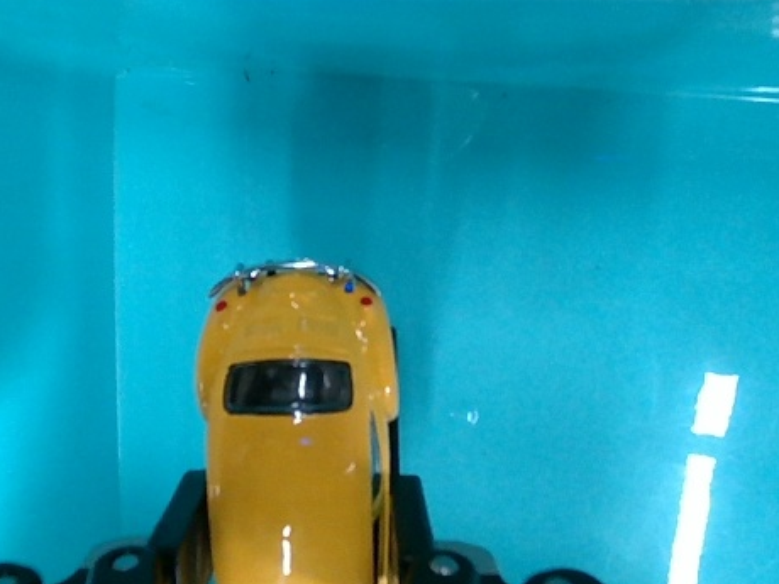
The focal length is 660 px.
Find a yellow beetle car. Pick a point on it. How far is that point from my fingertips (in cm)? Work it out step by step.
Where the fingertips would meet: pixel (306, 512), depth ≈ 16.4 cm
Yellow beetle car: pixel (295, 457), depth ≈ 13.5 cm
Ahead = object depth - fingertip depth = 13.5 - 16.4 = -2.9 cm
Right of the fingertips ≈ 0.0 cm
Down from the fingertips ≈ -2.2 cm
Distance = sqrt(ahead^2 + right^2 + down^2) = sqrt((-2.9)^2 + 0.0^2 + (-2.2)^2) = 3.6 cm
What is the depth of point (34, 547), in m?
0.26
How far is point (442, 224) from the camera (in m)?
0.21
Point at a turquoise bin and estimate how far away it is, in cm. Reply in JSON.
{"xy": [617, 136], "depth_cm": 19.0}
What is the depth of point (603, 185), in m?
0.19
